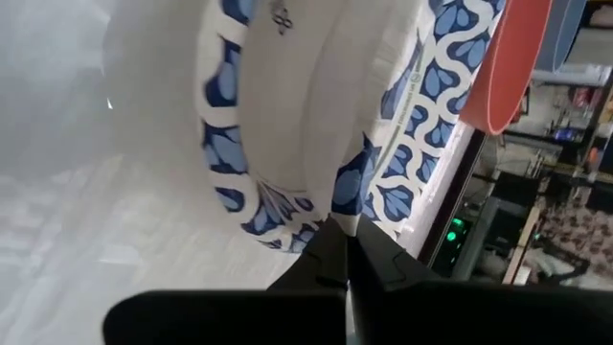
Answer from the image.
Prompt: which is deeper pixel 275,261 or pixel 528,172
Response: pixel 528,172

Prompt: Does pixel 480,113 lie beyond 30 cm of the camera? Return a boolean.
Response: false

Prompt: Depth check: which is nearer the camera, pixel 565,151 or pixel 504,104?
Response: pixel 504,104

